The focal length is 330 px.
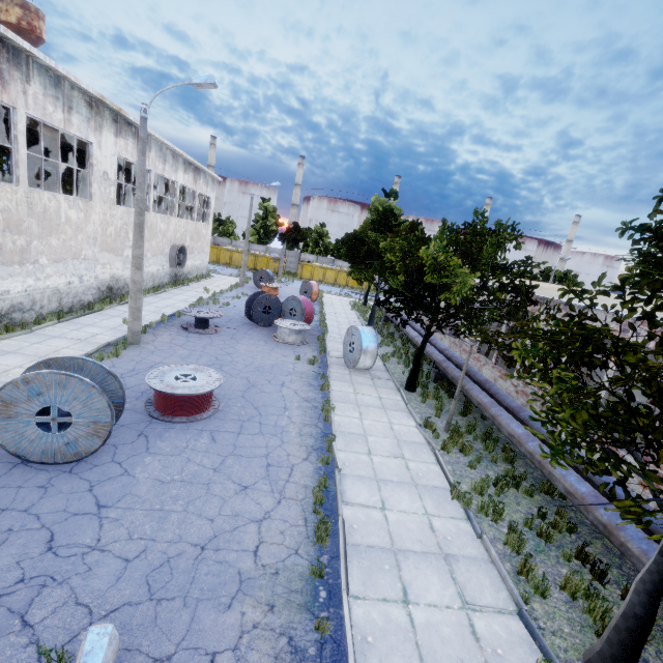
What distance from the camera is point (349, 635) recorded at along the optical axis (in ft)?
15.4

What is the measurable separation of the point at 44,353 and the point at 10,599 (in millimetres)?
9473

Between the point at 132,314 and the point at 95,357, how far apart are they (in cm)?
244

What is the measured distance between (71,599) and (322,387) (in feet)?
29.3

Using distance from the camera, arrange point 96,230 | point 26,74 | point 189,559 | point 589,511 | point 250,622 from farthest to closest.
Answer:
point 96,230 > point 26,74 > point 589,511 > point 189,559 > point 250,622

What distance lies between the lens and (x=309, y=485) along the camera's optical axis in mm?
7664

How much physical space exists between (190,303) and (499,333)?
2113 centimetres

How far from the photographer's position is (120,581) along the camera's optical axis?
4.95 metres

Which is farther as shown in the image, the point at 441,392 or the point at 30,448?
the point at 441,392

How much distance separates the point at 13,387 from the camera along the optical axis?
245 inches

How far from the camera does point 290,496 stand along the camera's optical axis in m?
7.21

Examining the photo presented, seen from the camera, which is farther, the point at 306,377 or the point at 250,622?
the point at 306,377

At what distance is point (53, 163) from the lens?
32156 millimetres

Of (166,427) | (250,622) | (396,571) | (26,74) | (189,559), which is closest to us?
(250,622)

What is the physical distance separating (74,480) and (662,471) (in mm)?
14032

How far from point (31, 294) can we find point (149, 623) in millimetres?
14577

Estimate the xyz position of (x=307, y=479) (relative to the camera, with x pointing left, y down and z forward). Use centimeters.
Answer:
(58, 350, 786)

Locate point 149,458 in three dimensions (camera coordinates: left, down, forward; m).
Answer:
(4.14, 2.89, 7.55)

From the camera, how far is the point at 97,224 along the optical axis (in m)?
17.0

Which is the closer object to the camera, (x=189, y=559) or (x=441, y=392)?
(x=189, y=559)

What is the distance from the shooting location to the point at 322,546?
20.1 ft

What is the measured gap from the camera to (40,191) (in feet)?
44.2

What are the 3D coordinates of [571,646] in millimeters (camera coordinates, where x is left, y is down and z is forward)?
(-3792, 4988, 5242)
